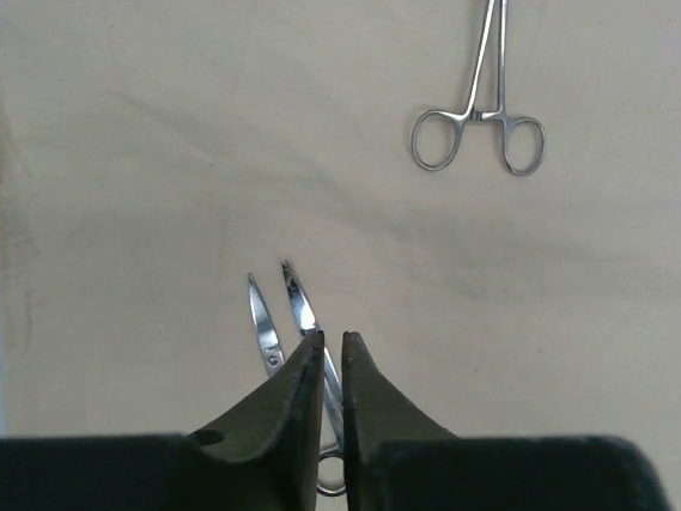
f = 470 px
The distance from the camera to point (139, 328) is 9.6 in.
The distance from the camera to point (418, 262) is 9.6 in.
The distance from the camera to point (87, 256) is 9.4 in.
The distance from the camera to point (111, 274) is 9.4 in.
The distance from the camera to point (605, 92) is 9.1 in.
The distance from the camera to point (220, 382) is 9.9 in.
